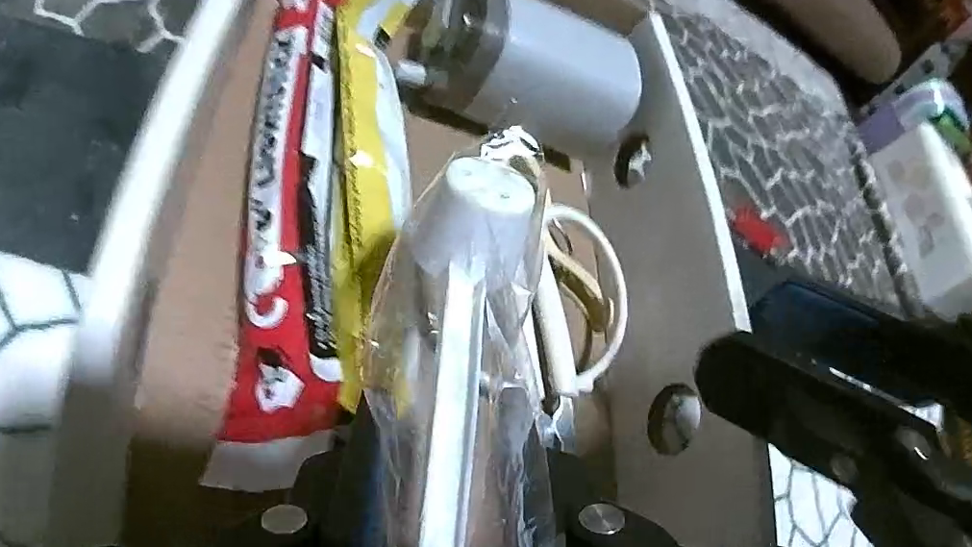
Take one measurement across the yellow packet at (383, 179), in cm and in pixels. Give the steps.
Real span ≈ 2.4 cm
Edge pixels: (340, 177), (410, 181)
Span in the image = √((410 − 340)² + (181 − 177)²) = 70 px
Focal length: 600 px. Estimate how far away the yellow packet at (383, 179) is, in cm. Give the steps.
Depth = focal length × real span / span in the image = 600 × 2.4 / 70 = 20.6 cm
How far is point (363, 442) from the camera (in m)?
0.10
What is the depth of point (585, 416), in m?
0.21
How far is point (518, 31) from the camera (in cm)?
20.9
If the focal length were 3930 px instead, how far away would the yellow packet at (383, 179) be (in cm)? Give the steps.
Depth = focal length × real span / span in the image = 3930 × 2.4 / 70 = 134.7 cm
